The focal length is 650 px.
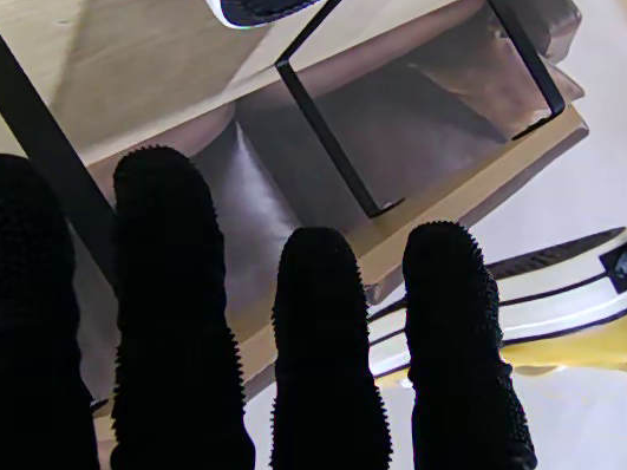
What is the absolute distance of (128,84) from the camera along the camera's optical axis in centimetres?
39.2

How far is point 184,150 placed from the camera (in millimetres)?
547

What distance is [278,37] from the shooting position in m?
0.481

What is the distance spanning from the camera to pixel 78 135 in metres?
0.422

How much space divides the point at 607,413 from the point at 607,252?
0.365 meters

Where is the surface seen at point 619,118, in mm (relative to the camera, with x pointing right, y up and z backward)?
(360, 137, -775)

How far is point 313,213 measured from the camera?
572mm

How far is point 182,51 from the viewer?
1.295 feet

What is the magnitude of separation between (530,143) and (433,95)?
0.302 metres

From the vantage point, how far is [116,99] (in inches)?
15.85

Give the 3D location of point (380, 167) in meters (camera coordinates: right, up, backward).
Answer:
(0.063, 0.063, -0.606)

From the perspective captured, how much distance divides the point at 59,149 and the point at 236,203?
1.083 feet

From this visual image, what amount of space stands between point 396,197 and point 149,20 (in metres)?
0.324

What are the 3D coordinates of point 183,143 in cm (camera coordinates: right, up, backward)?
(-11.0, 7.7, -54.4)

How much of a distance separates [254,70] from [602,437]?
0.454 metres

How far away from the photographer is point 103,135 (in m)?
0.452

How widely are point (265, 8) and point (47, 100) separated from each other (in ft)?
0.572

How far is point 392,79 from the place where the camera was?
64.4 cm
